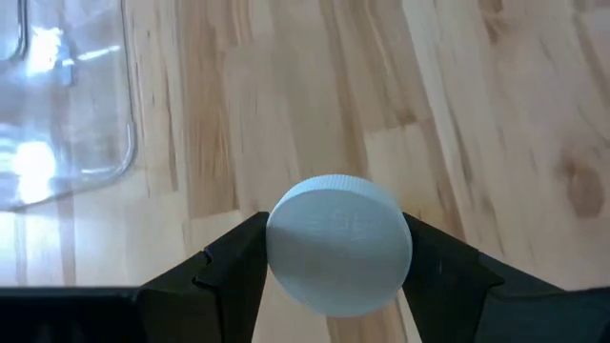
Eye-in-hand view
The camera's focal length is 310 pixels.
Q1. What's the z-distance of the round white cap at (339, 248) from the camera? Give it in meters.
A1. 0.089

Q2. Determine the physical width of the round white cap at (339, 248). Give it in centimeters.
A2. 4.2

